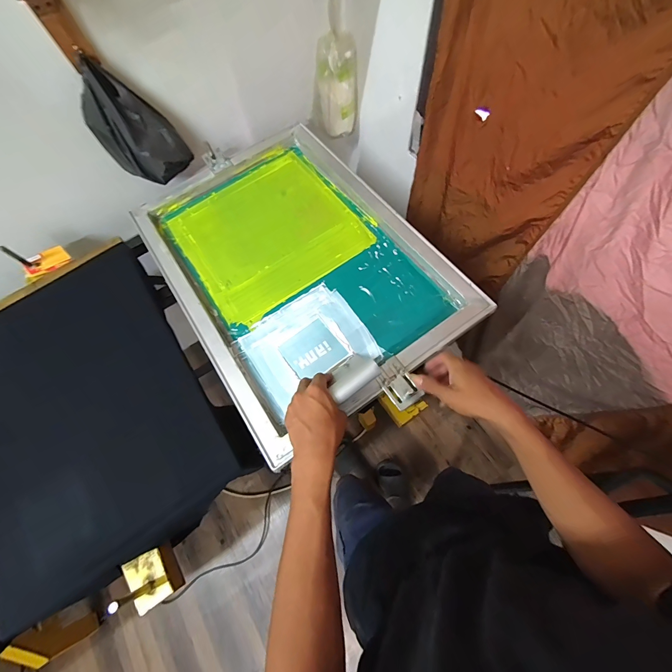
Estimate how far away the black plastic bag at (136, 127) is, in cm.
67.7
